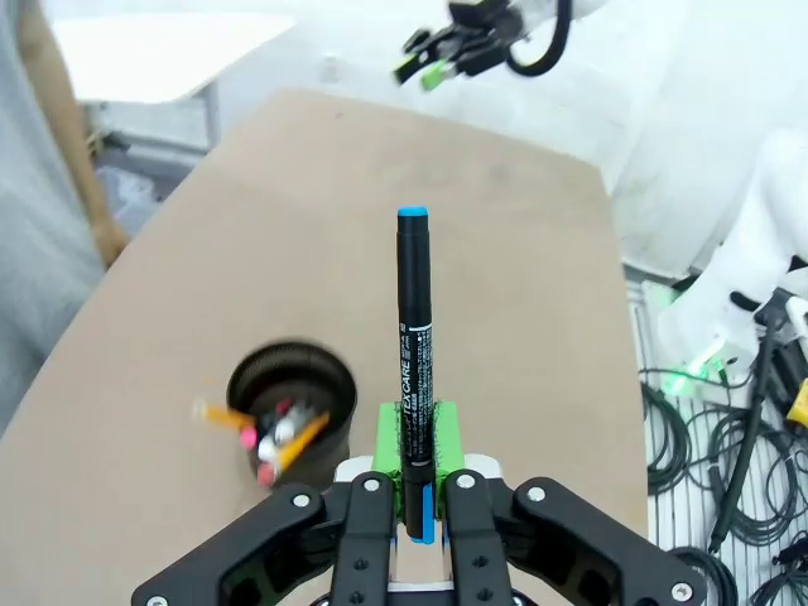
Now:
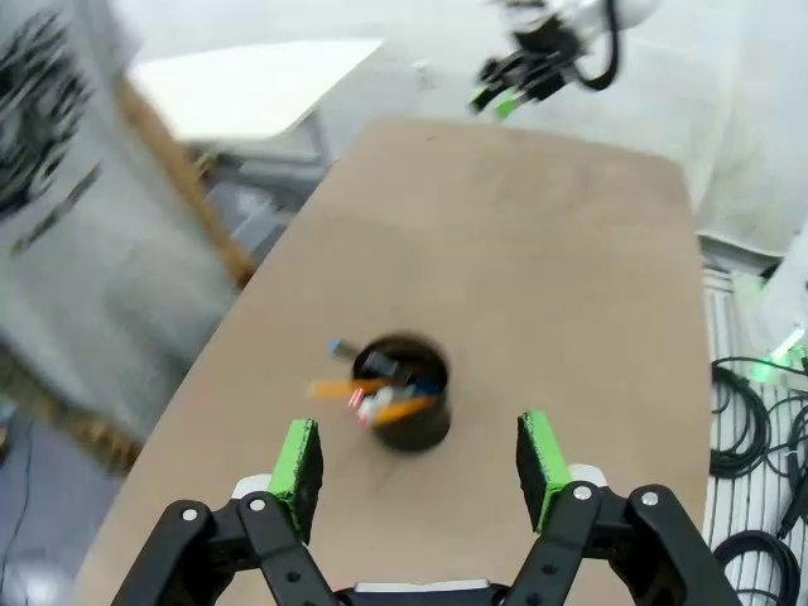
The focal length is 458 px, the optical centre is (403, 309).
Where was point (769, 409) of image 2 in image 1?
[687, 422]
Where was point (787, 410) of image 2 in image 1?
[704, 423]
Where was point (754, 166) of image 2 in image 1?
[656, 188]
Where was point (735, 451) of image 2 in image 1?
[656, 466]
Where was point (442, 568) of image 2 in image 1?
out of view
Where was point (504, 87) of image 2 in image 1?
[431, 60]
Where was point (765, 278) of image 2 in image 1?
[677, 290]
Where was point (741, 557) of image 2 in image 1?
hidden
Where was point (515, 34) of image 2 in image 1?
[453, 7]
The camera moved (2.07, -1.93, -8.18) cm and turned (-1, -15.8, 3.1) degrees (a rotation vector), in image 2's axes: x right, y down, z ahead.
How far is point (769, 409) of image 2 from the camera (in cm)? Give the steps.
Match in image 1: (687, 422)
Lens distortion: too large to triangulate
Estimated depth ≈ 53.0 cm
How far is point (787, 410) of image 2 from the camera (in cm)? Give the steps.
Match in image 1: (704, 423)
Lens distortion: too large to triangulate
Estimated depth ≈ 52.2 cm
